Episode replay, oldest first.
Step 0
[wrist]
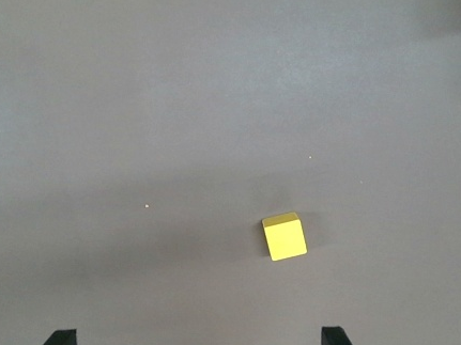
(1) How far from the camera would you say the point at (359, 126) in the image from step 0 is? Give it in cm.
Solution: 57.9
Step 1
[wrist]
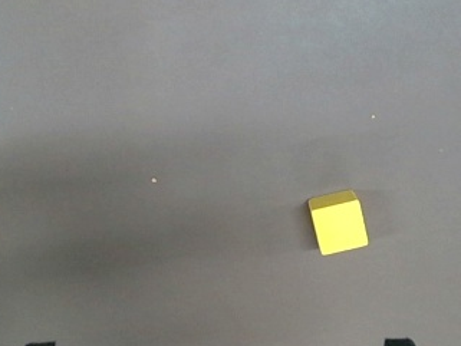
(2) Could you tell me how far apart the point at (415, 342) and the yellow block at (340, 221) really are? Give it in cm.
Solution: 18.8
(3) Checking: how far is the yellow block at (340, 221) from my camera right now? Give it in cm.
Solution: 55.5
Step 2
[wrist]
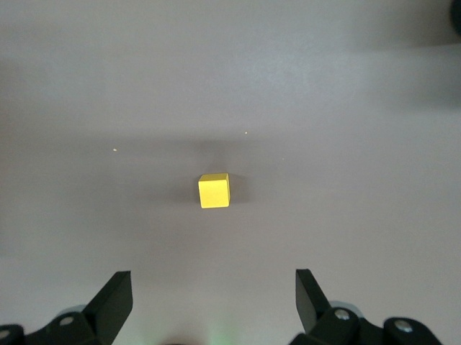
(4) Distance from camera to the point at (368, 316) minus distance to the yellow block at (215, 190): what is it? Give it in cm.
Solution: 10.1
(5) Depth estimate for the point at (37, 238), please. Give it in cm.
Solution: 57.4
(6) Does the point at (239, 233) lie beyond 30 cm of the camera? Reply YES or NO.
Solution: YES
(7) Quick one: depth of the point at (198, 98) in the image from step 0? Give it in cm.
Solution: 57.9
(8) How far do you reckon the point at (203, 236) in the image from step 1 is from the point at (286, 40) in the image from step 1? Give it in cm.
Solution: 22.9
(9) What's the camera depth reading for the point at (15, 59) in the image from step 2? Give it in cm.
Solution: 48.5
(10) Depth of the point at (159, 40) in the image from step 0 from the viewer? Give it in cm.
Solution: 56.8
